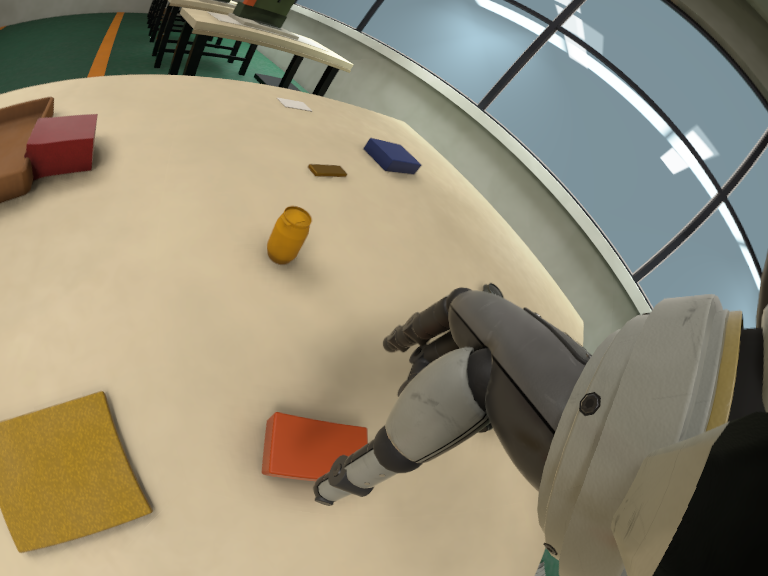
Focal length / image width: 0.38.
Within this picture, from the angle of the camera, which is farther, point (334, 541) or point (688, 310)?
point (334, 541)

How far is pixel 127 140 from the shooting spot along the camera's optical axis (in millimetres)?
255

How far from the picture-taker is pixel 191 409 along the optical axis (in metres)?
0.168

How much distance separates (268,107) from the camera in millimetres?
526

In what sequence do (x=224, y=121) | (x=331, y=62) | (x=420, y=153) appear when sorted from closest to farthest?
(x=224, y=121)
(x=420, y=153)
(x=331, y=62)

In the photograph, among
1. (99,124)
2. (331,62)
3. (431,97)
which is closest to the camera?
(99,124)

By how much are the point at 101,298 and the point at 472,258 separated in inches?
24.07

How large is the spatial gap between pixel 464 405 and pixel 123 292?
0.267 metres

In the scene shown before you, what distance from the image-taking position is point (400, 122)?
1079mm

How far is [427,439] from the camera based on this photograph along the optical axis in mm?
74

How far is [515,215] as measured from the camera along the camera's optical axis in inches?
87.58

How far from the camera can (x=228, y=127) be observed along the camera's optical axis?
400 millimetres

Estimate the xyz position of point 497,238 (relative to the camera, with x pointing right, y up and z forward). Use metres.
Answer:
(0.331, 0.144, 0.799)

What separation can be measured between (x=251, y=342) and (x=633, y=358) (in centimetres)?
25.3

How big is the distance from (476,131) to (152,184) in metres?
2.553

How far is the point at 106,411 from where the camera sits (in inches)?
4.72

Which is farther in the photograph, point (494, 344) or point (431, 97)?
point (431, 97)

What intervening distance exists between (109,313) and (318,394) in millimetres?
196

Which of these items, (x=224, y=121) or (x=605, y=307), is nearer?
(x=224, y=121)

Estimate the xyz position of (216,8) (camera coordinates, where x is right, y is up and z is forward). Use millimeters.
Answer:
(-1646, 2747, 1558)

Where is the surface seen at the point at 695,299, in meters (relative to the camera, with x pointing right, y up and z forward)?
(0.054, -0.002, 0.029)

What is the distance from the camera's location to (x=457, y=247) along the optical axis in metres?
0.586

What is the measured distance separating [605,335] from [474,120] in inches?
85.63
